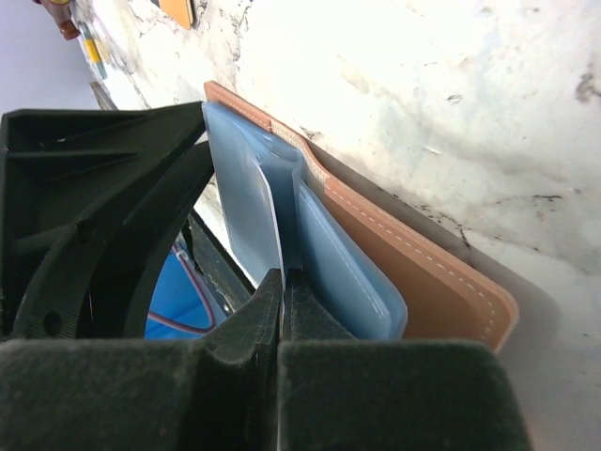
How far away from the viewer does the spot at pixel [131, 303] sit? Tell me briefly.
Somewhere near 6.4 in.
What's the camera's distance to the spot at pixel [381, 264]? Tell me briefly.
4.2 in or so.
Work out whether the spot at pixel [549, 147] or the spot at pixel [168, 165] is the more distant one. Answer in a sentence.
The spot at pixel [168, 165] is further away.
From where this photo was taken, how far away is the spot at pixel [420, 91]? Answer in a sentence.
The depth is 3.0 in.
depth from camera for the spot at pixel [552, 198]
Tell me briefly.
Roughly 2.5 in.
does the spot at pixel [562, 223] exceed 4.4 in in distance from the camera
no
